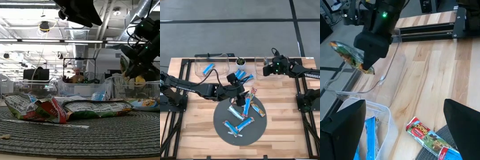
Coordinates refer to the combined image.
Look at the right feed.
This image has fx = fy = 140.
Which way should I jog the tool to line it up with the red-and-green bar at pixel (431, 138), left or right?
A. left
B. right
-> B.
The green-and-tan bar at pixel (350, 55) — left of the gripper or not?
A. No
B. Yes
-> B.
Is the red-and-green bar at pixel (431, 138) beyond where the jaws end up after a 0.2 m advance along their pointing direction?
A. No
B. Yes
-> A.
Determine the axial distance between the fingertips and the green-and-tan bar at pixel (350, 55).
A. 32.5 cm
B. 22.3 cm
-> B.
